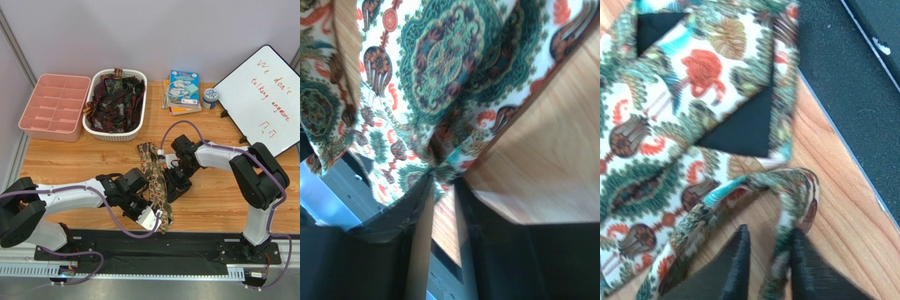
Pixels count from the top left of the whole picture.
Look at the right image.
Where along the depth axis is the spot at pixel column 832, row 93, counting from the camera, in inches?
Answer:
6.1 in
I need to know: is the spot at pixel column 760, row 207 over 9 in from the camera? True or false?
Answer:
false
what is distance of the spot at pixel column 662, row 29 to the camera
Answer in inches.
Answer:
6.5 in
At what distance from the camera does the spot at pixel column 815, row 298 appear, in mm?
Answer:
86 mm
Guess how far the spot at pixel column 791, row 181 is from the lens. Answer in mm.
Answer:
150 mm
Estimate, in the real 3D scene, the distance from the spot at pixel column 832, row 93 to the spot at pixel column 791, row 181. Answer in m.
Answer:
0.035 m
